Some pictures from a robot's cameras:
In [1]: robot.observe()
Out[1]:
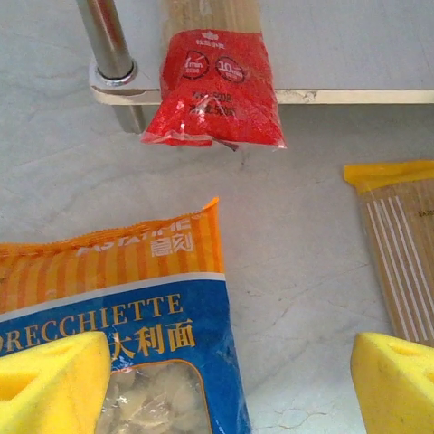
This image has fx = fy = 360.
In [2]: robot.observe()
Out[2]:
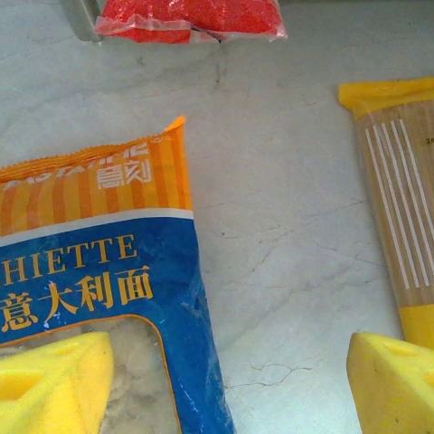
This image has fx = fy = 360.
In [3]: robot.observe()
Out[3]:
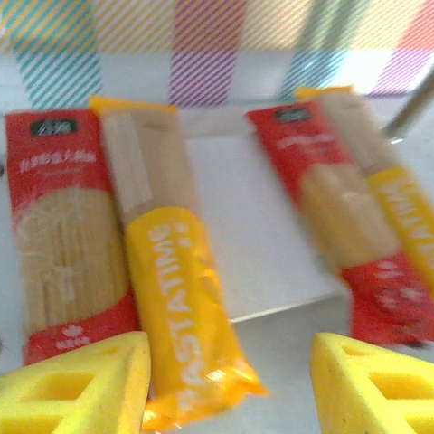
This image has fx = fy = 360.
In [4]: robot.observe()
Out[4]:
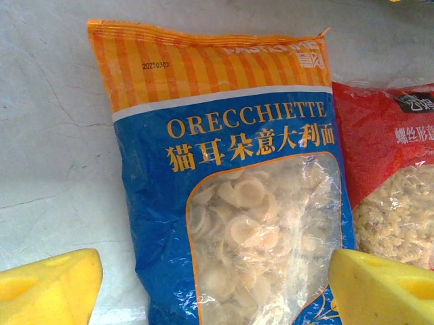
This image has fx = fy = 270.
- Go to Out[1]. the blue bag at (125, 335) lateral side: Left
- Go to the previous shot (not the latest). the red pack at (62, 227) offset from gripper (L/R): 4.9 in left
